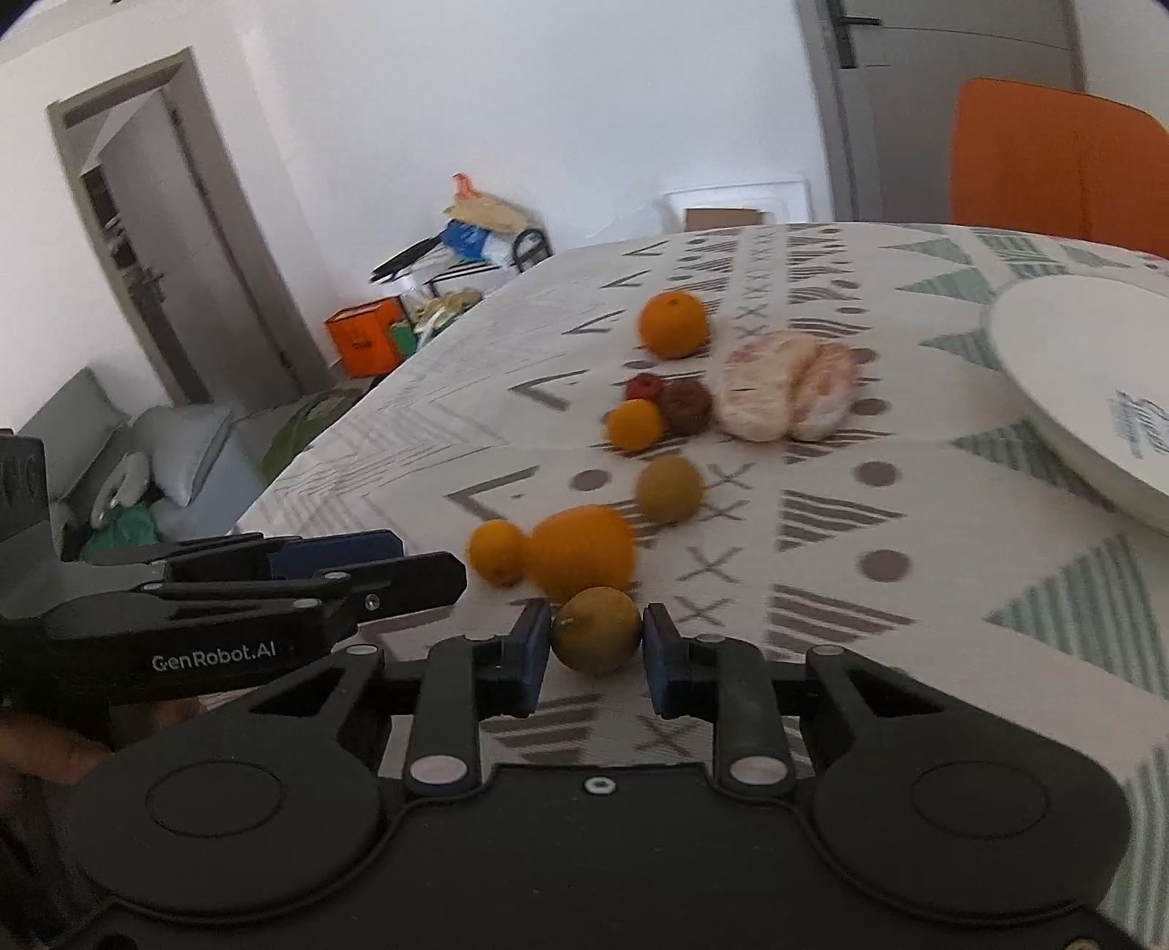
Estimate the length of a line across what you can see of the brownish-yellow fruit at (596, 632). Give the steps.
True span ≈ 2.3 cm
Edges: (584, 673), (610, 587)
Apparent span = sqrt((610 - 584)^2 + (673 - 587)^2) = 90 px
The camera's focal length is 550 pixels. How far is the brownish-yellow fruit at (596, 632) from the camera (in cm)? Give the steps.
Depth = focal length * true span / apparent span = 550 * 2.3 / 90 = 14.1 cm
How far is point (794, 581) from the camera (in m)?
0.175
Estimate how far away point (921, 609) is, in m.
0.150
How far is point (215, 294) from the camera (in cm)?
215.1
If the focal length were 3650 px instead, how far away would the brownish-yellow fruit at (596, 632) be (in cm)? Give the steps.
Depth = focal length * true span / apparent span = 3650 * 2.3 / 90 = 93.3 cm
